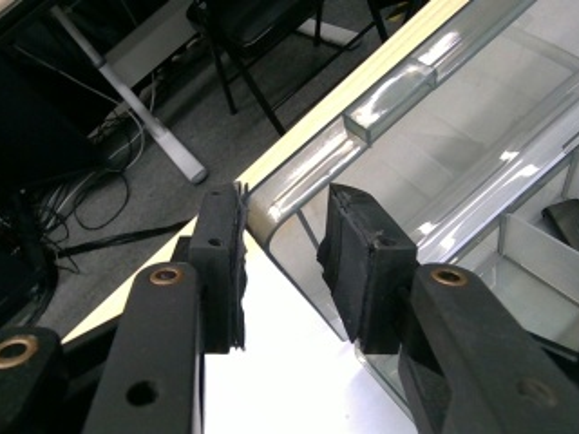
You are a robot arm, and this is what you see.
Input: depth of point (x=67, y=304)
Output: 1288 mm
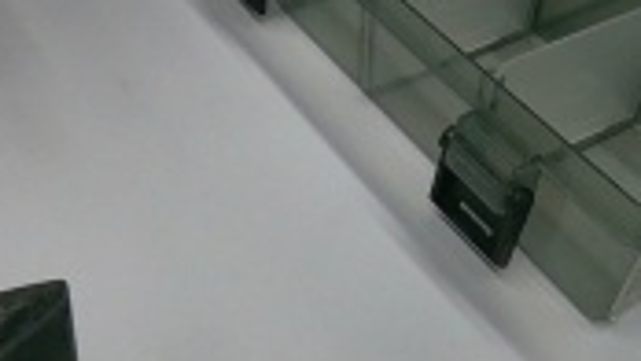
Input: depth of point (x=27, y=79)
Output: 239 mm
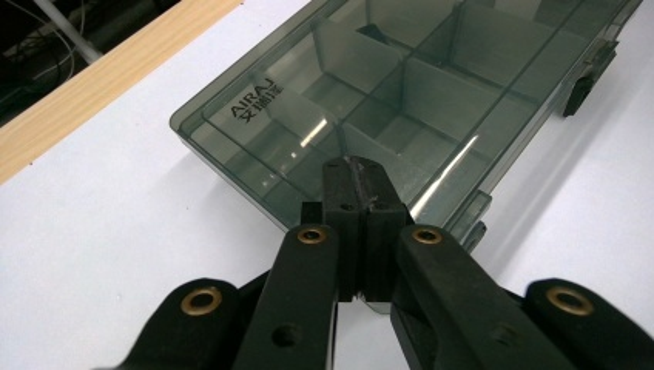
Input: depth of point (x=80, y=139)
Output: 233 mm
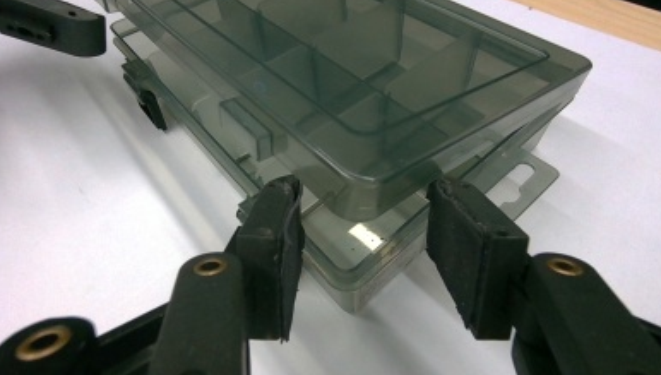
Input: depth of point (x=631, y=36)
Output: 269 mm
